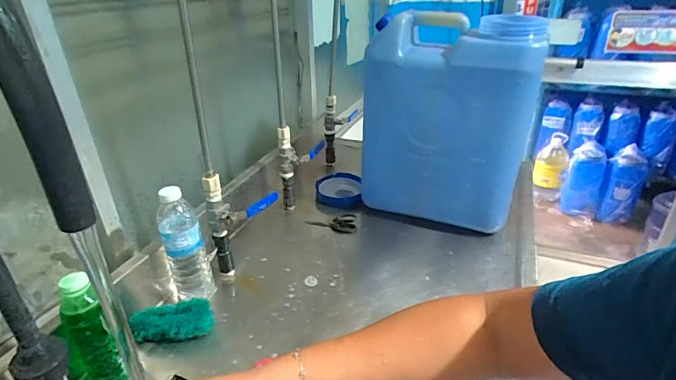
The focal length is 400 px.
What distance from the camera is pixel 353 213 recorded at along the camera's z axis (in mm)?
900

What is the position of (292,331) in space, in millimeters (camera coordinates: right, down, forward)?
(-71, 221, 630)

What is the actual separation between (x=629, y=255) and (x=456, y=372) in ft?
7.877

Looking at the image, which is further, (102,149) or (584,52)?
(584,52)

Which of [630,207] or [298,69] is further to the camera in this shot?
[630,207]

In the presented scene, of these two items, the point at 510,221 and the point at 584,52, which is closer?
the point at 510,221

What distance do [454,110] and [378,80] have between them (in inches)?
5.86

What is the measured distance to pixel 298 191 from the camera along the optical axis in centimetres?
104.3

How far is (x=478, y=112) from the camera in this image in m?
0.721

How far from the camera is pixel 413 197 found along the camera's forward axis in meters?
0.860

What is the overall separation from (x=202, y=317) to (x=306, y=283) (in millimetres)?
188

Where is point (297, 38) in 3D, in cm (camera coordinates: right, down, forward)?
(-11.5, -43.4, 114.9)

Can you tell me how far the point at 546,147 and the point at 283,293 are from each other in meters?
2.436

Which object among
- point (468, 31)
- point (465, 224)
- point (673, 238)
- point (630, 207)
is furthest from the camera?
point (630, 207)

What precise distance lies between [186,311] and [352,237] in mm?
359

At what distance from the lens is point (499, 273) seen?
748mm

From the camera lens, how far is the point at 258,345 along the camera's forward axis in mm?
609

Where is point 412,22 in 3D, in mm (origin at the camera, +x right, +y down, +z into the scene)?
(139, -312, 747)

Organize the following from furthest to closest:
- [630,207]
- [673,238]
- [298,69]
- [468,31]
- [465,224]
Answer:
[630,207] → [673,238] → [298,69] → [465,224] → [468,31]

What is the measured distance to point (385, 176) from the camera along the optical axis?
0.895 m

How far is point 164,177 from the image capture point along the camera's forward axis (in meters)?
0.794

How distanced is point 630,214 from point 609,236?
0.728 ft

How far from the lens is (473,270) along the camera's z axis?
755mm
